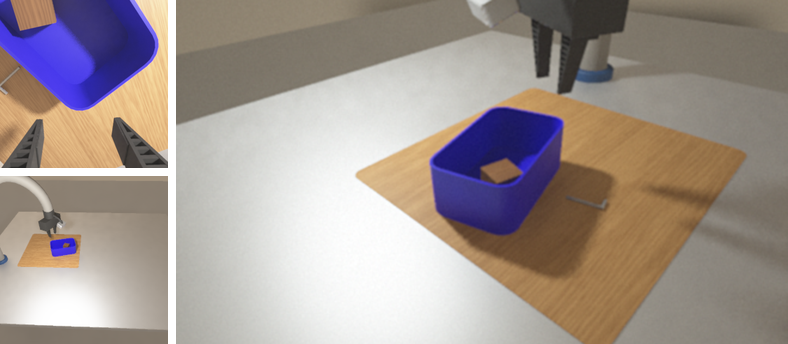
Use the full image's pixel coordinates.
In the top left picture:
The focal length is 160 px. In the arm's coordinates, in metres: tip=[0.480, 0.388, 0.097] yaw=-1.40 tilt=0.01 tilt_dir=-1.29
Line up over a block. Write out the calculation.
Block: pixel (33, 13)
Spot straight below the gripper: (69, 71)
Offset right in the picture: about -0.037 m
Offset up in the picture: about 0.075 m
Picture right, in the arm's axes = (cos(yaw), sin(yaw)) = (cos(-1.40), sin(-1.40)) = (0.170, -0.985)
Picture up, in the arm's axes = (-sin(yaw), cos(yaw)) = (0.985, 0.170)
Move = offset right * picture right + offset up * picture up = -0.037 * (0.170, -0.985) + 0.075 * (0.985, 0.170) = (0.068, 0.049) m
Goal = tip + move = (0.480, 0.388) + (0.068, 0.049) = (0.548, 0.437) m
Length of the move = sqrt(0.068^2 + 0.049^2) = 0.084 m
Lined up before moving (within 0.02 m)? 0.084 >= 0.02, so no
